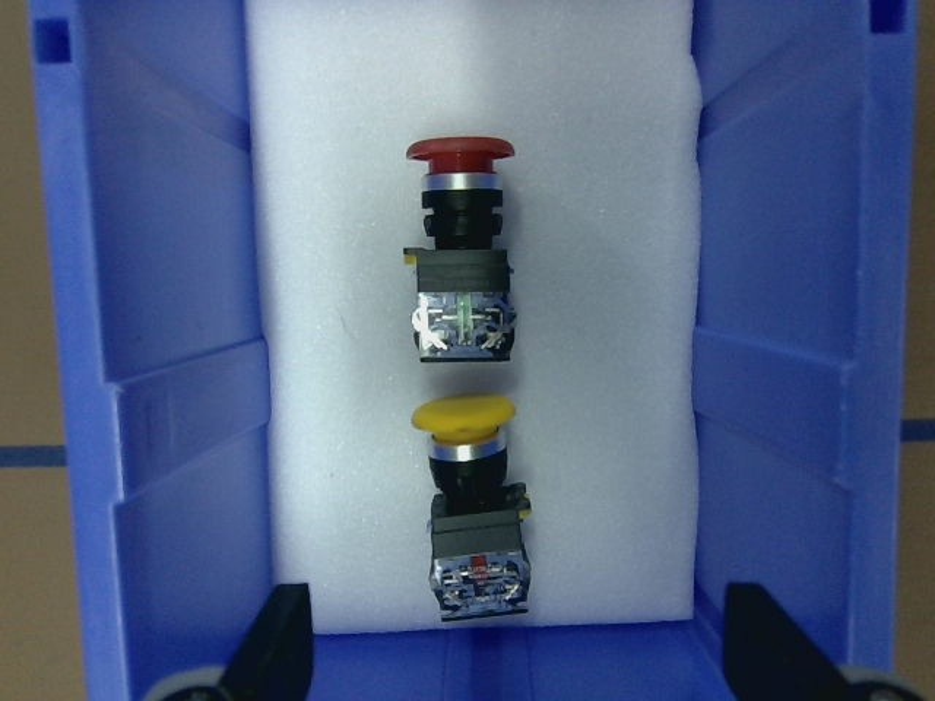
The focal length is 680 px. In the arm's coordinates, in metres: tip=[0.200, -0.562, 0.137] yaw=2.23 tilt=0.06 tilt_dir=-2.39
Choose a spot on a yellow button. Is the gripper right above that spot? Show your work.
Yellow button: at (462, 419)
Spot straight below the gripper: (508, 494)
Offset right in the picture ≈ -0.017 m
Offset up in the picture ≈ 0.029 m
Picture right, in the arm's axes = (cos(yaw), sin(yaw)) = (cos(2.23), sin(2.23)) = (-0.612, 0.790)
Picture up, in the arm's axes = (-sin(yaw), cos(yaw)) = (-0.790, -0.612)
Move = offset right * picture right + offset up * picture up = -0.017 * (-0.612, 0.790) + 0.029 * (-0.790, -0.612) = (-0.013, -0.031) m
Goal = tip + move = (0.200, -0.562) + (-0.013, -0.031) = (0.187, -0.593) m
Distance to move = sqrt((-0.013)^2 + (-0.031)^2) = 0.034 m
Lined up (within 0.02 m)? 0.034 >= 0.02, so no
